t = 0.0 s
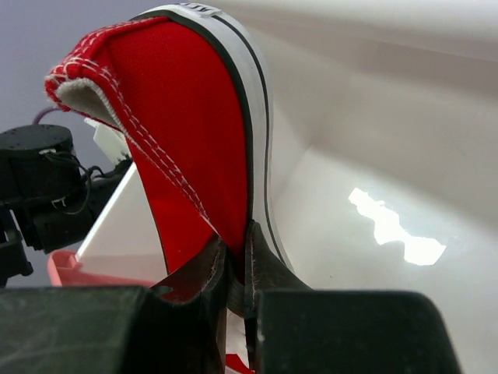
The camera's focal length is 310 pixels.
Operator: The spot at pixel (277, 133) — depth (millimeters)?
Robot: 288 mm
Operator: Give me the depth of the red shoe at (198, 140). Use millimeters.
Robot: 102 mm
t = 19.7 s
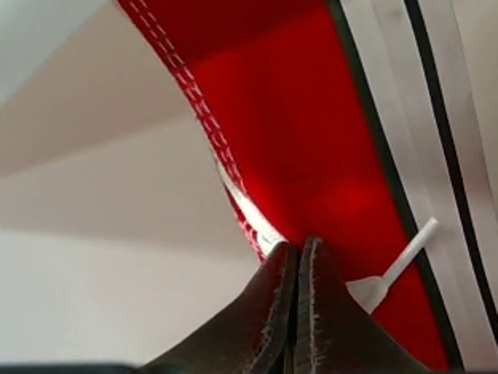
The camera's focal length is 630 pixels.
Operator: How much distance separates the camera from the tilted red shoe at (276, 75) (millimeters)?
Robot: 141 mm
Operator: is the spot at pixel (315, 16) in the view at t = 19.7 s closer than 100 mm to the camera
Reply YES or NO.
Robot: NO
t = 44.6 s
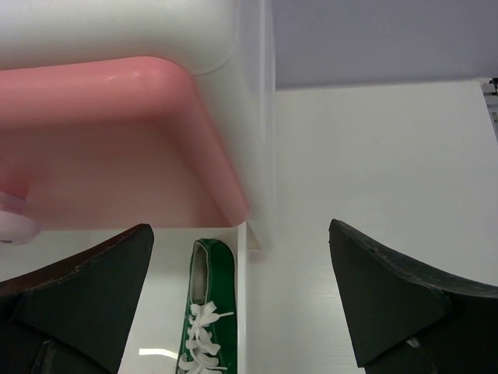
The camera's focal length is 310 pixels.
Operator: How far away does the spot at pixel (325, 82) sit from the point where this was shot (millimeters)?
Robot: 627 mm
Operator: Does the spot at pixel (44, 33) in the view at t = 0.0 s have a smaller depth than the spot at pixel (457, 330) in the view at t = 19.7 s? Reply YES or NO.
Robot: NO
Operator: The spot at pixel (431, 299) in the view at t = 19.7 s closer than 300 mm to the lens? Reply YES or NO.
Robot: YES
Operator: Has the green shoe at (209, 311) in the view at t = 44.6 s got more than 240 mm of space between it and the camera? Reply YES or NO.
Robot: YES
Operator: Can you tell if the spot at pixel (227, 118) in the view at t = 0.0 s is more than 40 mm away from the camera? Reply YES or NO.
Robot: YES
